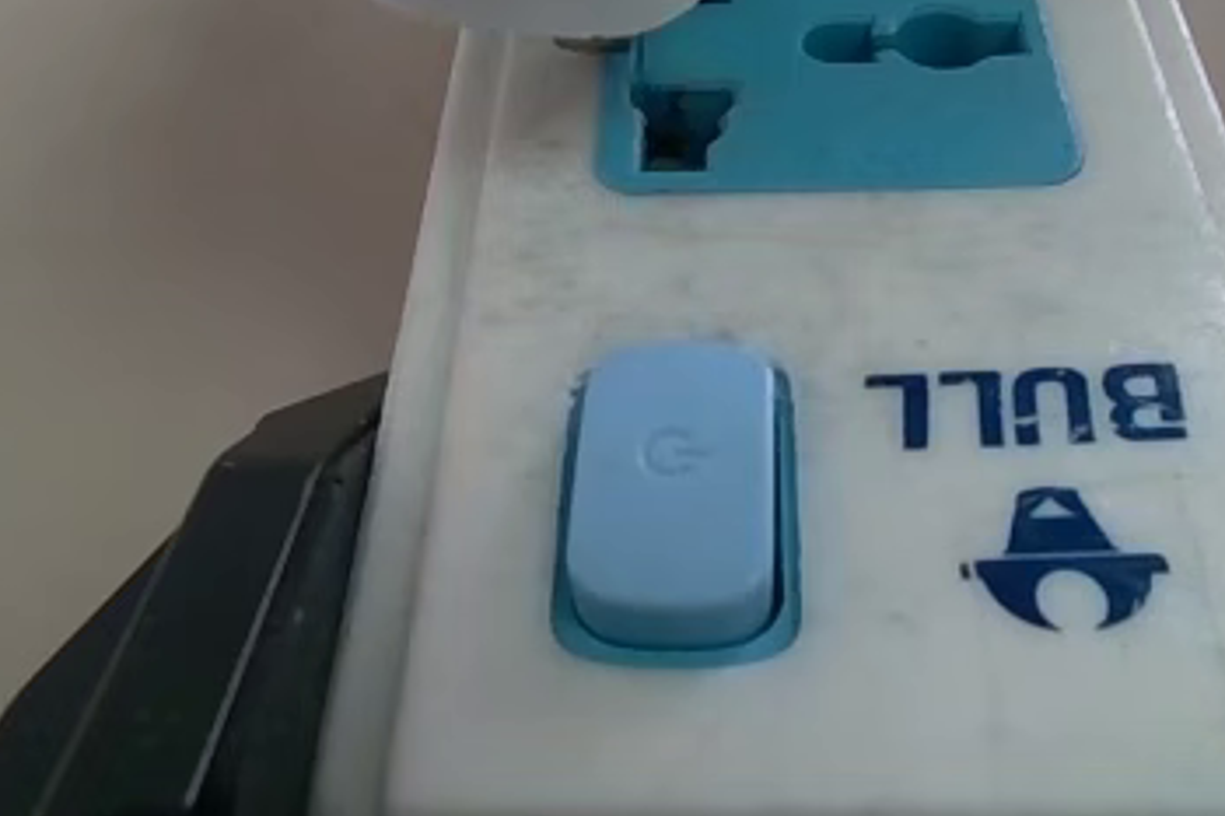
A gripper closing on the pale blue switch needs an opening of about 0.011 meters.
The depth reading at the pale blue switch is 0.072 meters.
